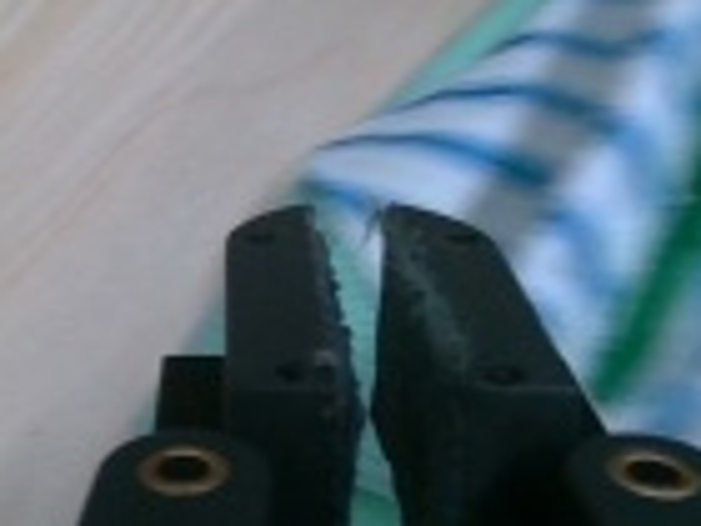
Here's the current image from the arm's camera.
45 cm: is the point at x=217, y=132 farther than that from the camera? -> No.
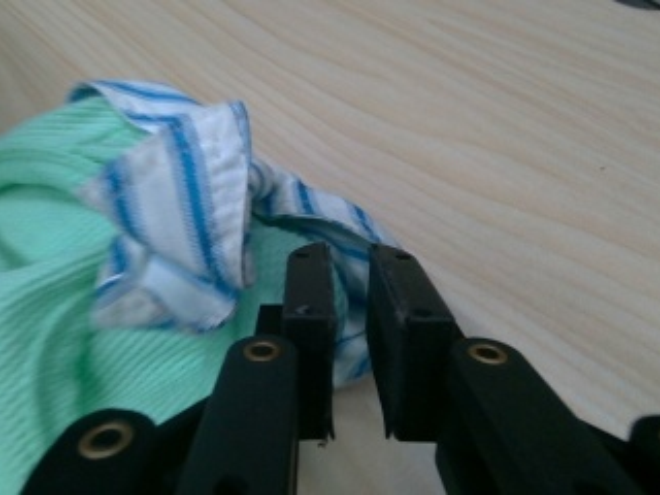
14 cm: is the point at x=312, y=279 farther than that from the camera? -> No.
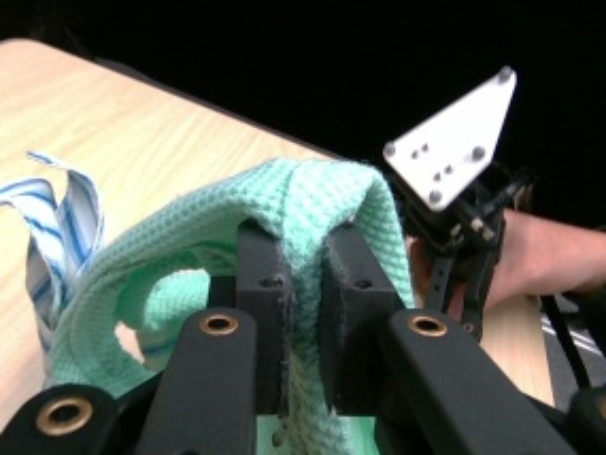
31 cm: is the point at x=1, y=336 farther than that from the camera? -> No.
